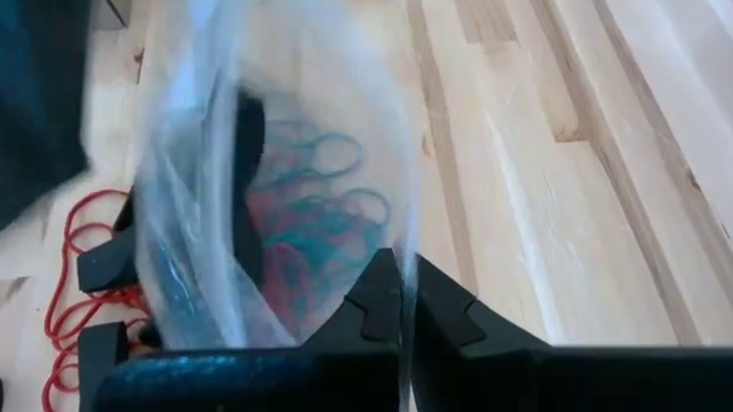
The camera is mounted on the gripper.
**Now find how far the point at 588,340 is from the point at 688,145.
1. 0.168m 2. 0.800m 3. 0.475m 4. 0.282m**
1

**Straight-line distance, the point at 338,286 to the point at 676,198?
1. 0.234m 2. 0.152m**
1

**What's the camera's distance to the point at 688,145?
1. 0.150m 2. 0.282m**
2

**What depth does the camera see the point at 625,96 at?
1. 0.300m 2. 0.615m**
1

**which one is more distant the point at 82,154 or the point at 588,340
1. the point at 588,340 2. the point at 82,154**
1

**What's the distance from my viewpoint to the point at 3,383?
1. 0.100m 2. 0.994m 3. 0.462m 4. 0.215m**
4

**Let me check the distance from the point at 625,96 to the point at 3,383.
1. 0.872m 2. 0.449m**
2

